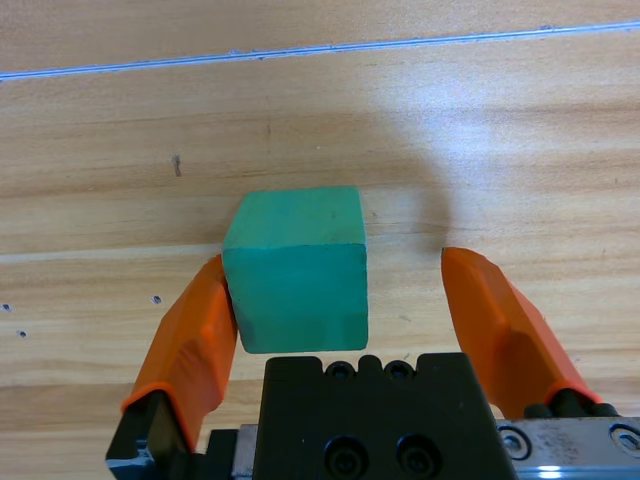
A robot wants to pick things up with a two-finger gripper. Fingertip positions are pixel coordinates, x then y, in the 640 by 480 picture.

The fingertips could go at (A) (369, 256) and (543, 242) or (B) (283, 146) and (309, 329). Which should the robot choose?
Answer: B

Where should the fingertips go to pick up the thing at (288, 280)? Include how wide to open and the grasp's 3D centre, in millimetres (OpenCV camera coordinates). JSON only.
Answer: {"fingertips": [[223, 255], [392, 243]], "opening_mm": 61, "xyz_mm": [-4, 2, 141]}

